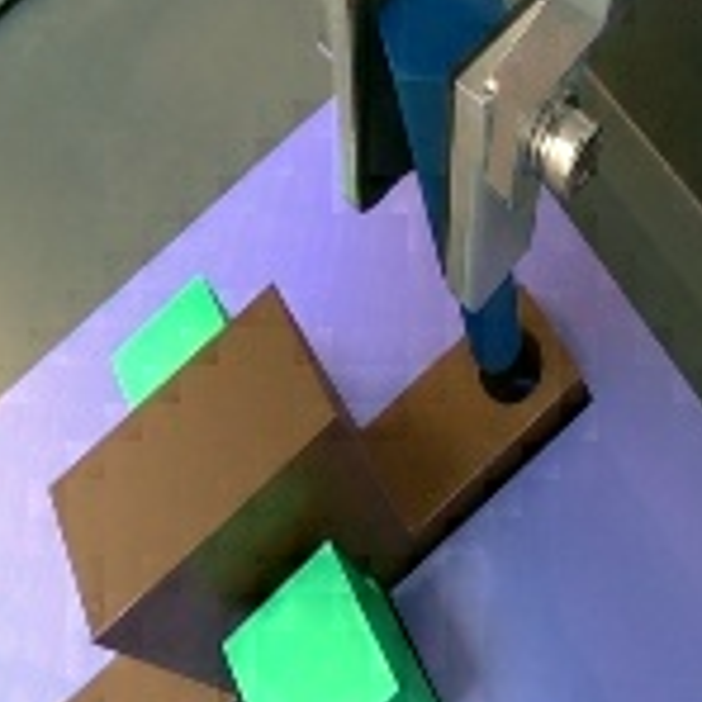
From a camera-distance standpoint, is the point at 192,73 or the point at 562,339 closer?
the point at 562,339

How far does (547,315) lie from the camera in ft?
0.75

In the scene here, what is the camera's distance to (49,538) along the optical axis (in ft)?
0.84

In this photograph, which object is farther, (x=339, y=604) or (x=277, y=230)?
(x=277, y=230)

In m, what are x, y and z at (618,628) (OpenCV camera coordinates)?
(0.072, 0.056, 0.195)

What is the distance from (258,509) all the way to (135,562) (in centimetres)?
2.6

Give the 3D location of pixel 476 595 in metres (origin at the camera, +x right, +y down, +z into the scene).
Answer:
(0.036, 0.052, 0.209)

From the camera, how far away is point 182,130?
373mm

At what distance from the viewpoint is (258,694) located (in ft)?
0.53

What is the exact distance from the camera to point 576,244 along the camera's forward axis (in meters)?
0.23

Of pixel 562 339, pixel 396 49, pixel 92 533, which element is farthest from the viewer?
pixel 562 339

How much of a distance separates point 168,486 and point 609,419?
12.8 cm

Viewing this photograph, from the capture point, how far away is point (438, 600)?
0.694 ft

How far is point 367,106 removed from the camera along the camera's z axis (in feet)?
0.44

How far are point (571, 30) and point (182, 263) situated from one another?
0.20 metres

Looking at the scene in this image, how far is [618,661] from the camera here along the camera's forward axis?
192 mm
